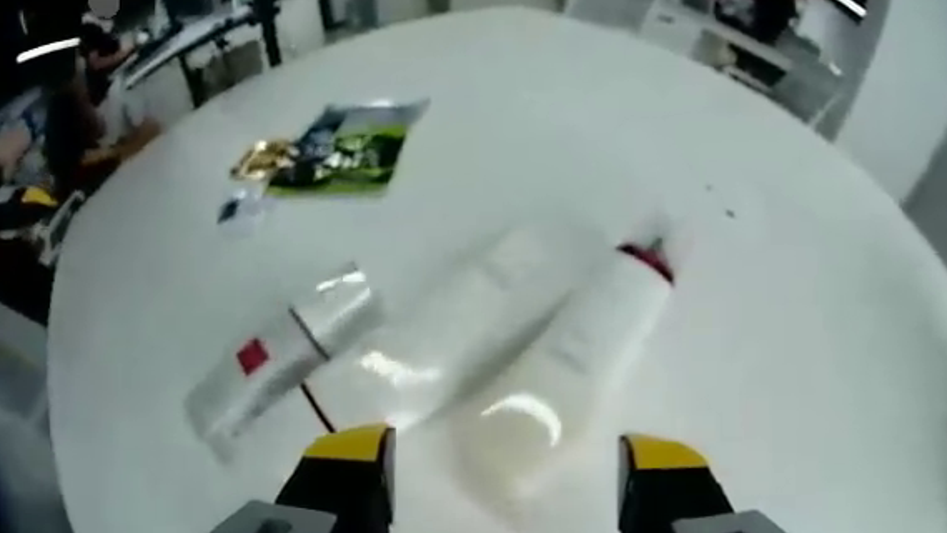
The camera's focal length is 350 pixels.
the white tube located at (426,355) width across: 5.3 cm
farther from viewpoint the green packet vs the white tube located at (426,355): the green packet
